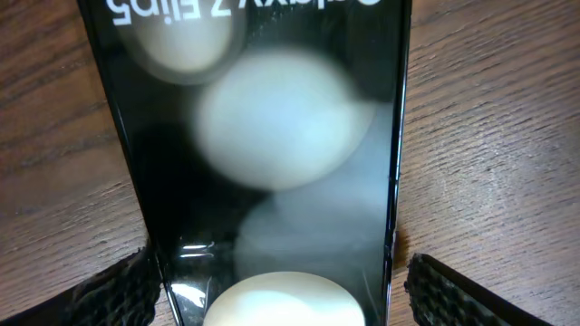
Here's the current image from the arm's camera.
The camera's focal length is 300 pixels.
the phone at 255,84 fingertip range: 5.8 centimetres.
